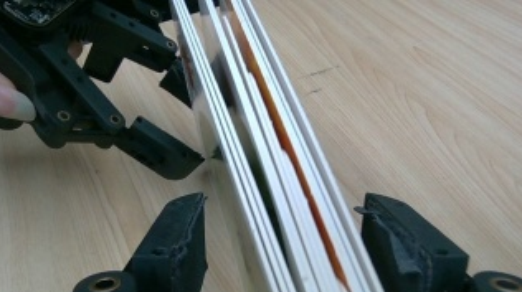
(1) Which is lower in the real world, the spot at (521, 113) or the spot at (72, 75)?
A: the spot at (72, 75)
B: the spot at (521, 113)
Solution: B
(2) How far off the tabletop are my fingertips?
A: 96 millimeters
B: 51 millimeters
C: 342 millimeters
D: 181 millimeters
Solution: A
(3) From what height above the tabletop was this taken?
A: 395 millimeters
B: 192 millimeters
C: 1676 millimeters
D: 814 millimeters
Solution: B
